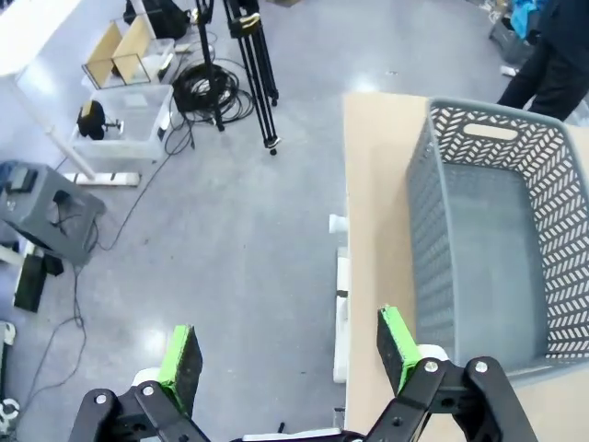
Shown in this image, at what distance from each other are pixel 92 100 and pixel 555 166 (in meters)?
1.816

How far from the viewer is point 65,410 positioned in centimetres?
104.8

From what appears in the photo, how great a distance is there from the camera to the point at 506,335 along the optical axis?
0.347 meters

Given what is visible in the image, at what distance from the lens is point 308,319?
1.212 metres

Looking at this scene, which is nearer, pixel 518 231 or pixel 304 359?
pixel 518 231

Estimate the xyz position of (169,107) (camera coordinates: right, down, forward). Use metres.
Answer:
(-0.599, -0.564, 1.465)

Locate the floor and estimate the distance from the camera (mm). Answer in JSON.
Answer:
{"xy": [231, 239], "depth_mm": 1330}

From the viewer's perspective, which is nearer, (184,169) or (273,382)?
(273,382)

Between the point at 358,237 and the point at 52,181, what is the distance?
1242 mm

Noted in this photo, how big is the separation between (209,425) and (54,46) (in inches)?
122.35

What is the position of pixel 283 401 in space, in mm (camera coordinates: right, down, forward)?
(-36, 649, 1100)

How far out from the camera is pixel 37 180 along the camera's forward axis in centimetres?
101.8

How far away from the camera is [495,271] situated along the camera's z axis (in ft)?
1.242

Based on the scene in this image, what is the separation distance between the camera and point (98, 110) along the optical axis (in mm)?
1402

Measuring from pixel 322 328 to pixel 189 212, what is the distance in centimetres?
73.2

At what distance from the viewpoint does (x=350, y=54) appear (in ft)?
5.624

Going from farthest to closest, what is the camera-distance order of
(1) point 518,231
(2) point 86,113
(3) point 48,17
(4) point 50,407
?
(2) point 86,113 → (4) point 50,407 → (3) point 48,17 → (1) point 518,231

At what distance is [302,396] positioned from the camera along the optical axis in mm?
1106
